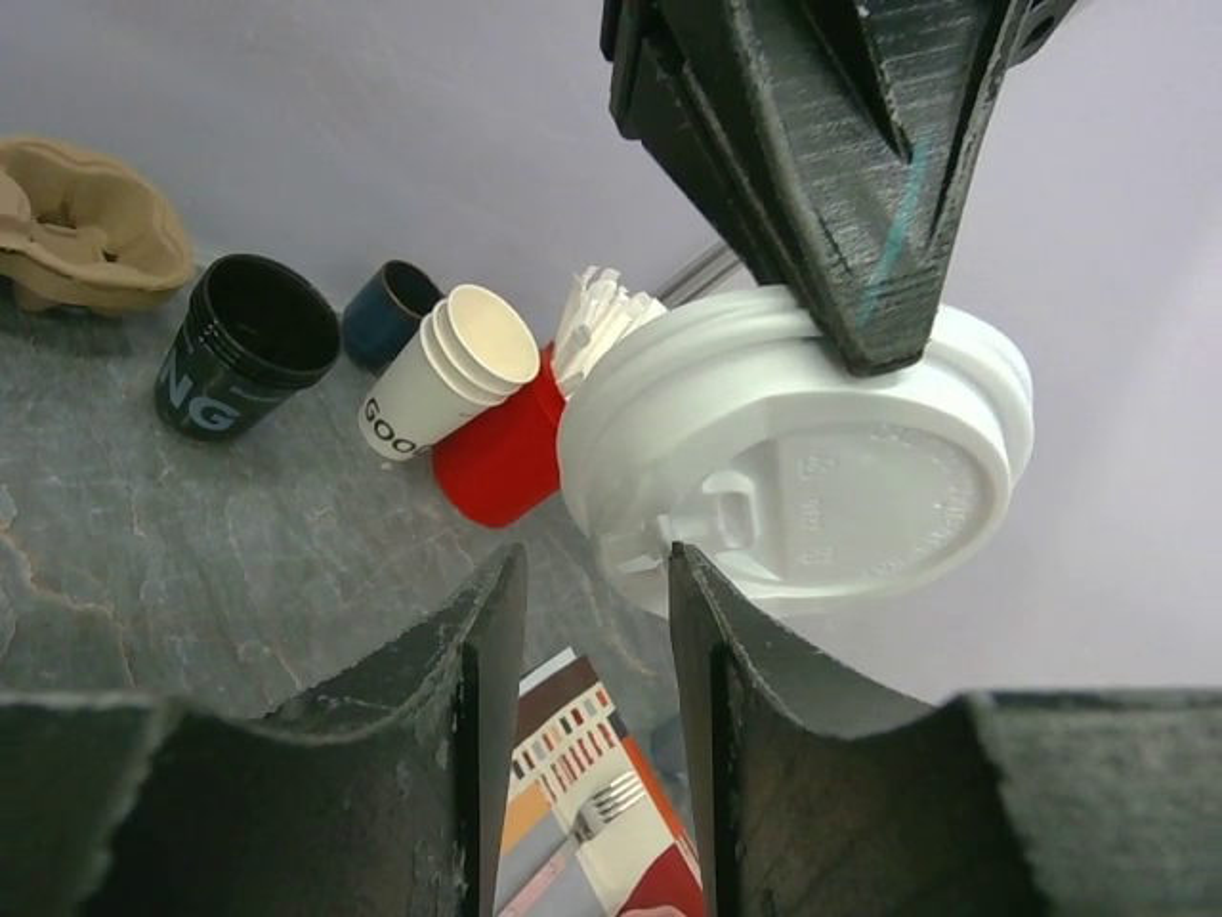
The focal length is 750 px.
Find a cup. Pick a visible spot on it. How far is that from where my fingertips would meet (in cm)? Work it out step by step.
Where the fingertips would meet: at (597, 564), depth ≈ 14.9 cm
Cup: at (260, 304), depth ≈ 48.3 cm
Forward = object depth - fingertip depth = 48.3 - 14.9 = 33.4 cm
Right of the fingertips ≈ -22.4 cm
Down from the fingertips ≈ -12.2 cm
Straight-line distance = √(forward² + right² + down²) = √(33.4² + (-22.4)² + (-12.2)²) = 42.0 cm
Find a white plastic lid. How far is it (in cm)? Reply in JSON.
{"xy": [718, 434], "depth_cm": 11.6}
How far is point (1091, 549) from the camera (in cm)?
59.8
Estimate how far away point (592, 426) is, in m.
0.131
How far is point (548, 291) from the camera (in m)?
0.830
